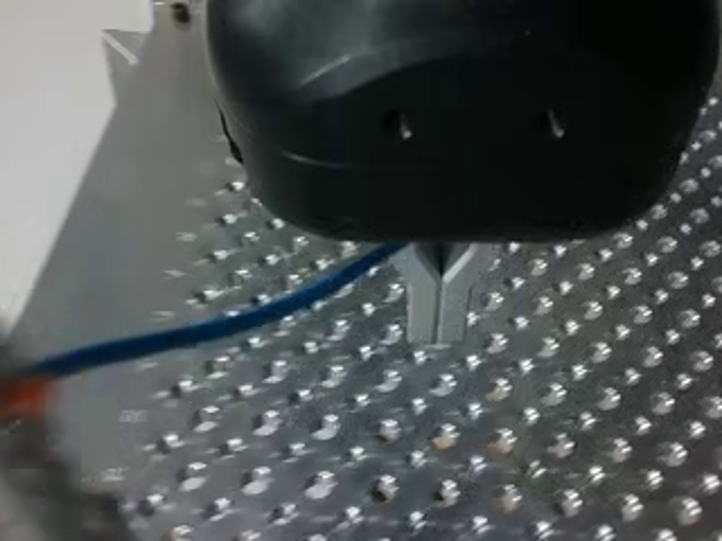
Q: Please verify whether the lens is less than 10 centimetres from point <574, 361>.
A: No
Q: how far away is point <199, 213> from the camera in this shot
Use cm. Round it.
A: About 29 centimetres
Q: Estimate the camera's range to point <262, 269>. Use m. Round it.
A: About 0.27 metres
